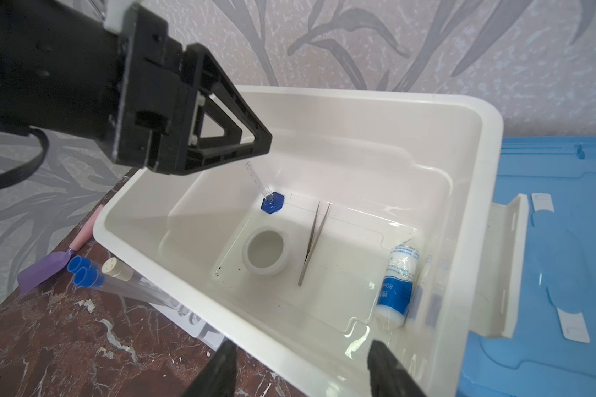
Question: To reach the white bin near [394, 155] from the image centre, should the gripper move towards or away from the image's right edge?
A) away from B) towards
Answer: B

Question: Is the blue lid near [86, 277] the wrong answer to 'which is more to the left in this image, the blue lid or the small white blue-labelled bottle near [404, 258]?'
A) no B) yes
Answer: A

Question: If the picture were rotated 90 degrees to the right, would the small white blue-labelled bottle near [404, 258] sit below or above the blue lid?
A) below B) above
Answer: A

